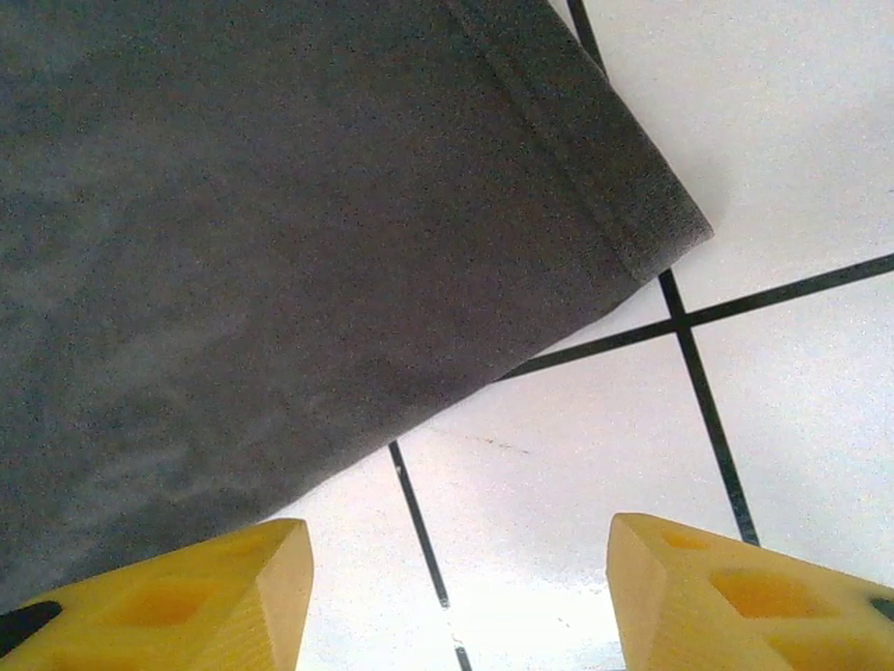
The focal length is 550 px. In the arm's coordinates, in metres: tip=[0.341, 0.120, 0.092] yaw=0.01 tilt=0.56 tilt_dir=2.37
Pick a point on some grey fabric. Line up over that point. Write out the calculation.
Grey fabric: pixel (296, 220)
Spot straight below the gripper: (565, 433)
Offset right in the picture ≈ -0.093 m
Offset up in the picture ≈ 0.070 m
Picture right, in the arm's axes = (cos(yaw), sin(yaw)) = (cos(0.01), sin(0.01)) = (1.000, 0.010)
Picture up, in the arm's axes = (-sin(yaw), cos(yaw)) = (-0.010, 1.000)
Move = offset right × picture right + offset up × picture up = -0.093 × (1.000, 0.010) + 0.070 × (-0.010, 1.000) = (-0.094, 0.069) m
Goal = tip + move = (0.341, 0.120) + (-0.094, 0.069) = (0.247, 0.189) m
Length of the move = √((-0.094)² + 0.069²) = 0.117 m
Lined up before the move (within 0.02 m)? 0.117 ≥ 0.02, so no
